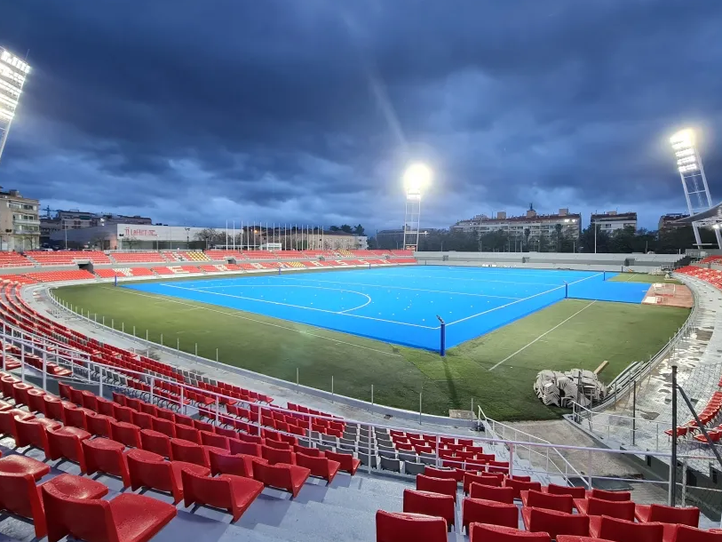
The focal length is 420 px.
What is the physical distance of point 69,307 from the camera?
2982cm

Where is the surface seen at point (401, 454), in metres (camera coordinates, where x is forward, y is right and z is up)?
(8.78, 0.85, -3.79)

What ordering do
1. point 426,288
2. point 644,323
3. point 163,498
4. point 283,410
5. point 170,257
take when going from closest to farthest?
point 163,498 → point 283,410 → point 644,323 → point 426,288 → point 170,257

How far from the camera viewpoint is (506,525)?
443cm

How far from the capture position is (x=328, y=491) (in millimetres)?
5730

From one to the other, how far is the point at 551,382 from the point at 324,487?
11.1 m

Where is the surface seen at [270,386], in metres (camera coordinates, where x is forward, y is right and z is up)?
(15.48, -3.31, -4.22)

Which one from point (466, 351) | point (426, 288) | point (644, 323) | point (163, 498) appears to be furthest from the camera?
point (426, 288)

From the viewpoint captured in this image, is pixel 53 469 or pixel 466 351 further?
pixel 466 351

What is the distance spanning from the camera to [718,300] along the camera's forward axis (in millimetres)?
33965

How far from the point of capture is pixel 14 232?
261 ft

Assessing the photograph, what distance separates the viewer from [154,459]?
4462 mm

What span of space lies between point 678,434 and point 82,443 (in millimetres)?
12574

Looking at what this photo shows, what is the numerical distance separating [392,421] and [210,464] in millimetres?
8356

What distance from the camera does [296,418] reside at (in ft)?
34.9

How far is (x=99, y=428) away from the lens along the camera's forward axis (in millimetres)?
6123

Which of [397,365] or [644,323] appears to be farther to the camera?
[644,323]

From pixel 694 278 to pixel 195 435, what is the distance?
6244 cm

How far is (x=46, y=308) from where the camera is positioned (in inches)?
1132

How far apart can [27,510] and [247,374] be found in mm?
13644

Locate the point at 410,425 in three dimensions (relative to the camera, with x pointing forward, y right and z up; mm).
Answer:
(12652, 1498, -4591)

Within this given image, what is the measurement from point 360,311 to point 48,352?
22752mm

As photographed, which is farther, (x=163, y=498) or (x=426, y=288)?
(x=426, y=288)
